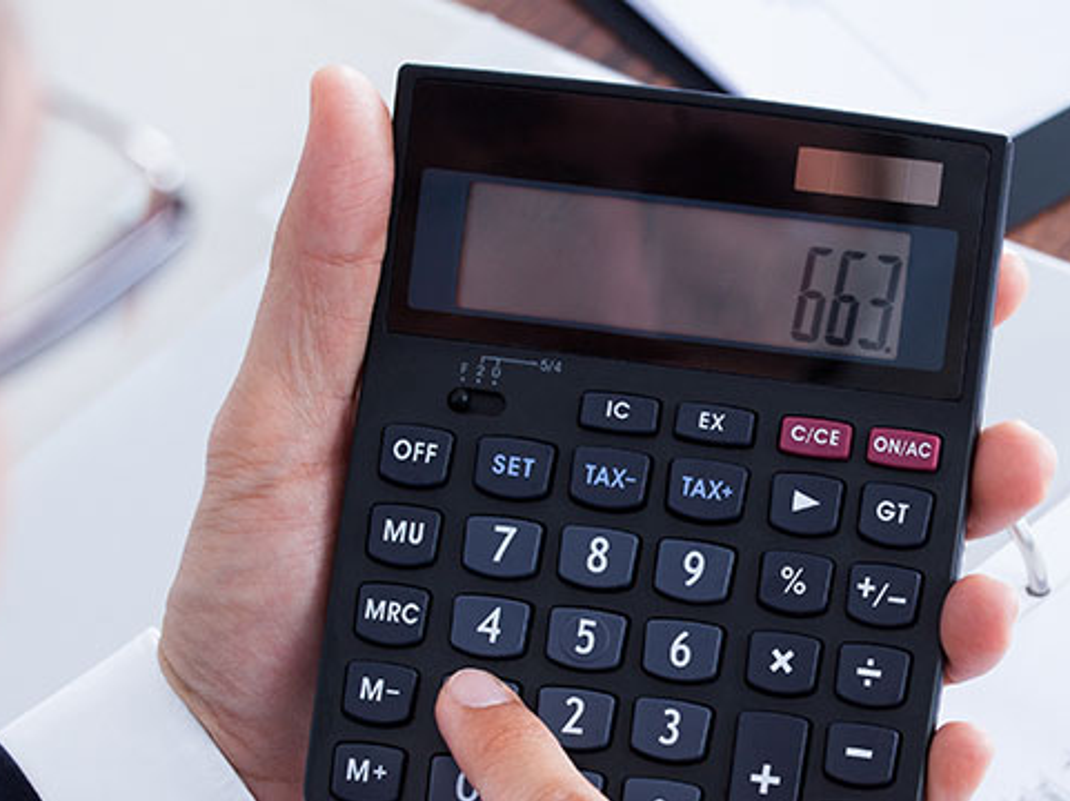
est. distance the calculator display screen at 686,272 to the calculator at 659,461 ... 3.4 cm
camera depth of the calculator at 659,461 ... 56.2 cm
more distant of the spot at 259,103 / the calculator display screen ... the spot at 259,103
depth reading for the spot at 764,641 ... 55.3 cm
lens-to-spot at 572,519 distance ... 56.2 cm
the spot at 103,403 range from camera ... 67.0 cm
